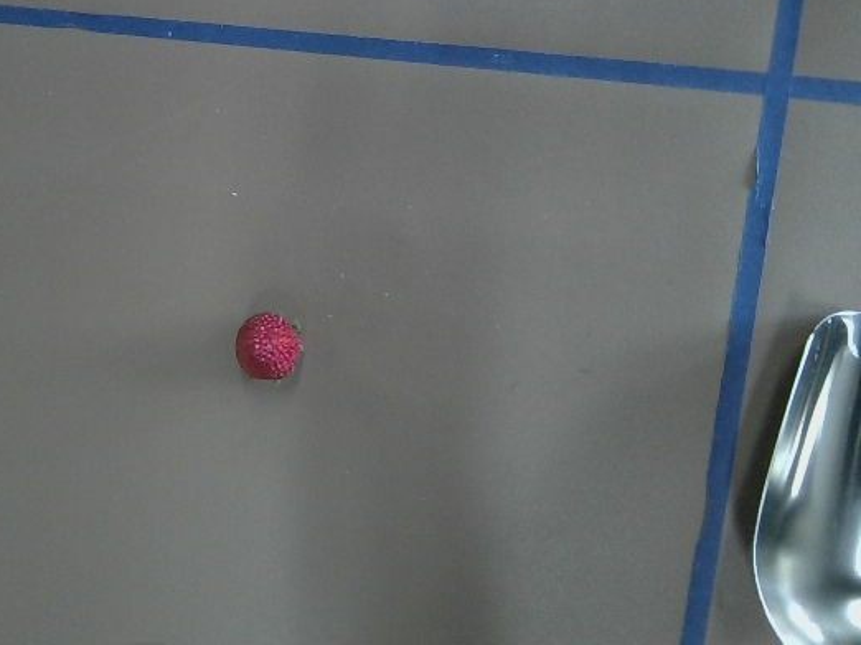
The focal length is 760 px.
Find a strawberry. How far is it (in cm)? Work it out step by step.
Pixel: (271, 345)
Endpoints: (268, 312), (268, 380)
Apparent span = 380 - 312 = 68 px
Physical span ≈ 3.1 cm
Distance from the camera = focal length · physical span / apparent span = 760 · 3.1 / 68 = 34.6 cm
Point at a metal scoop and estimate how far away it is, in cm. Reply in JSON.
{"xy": [812, 497], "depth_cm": 31.9}
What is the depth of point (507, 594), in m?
0.353
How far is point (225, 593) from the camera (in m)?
0.379
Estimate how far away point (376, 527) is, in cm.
36.5
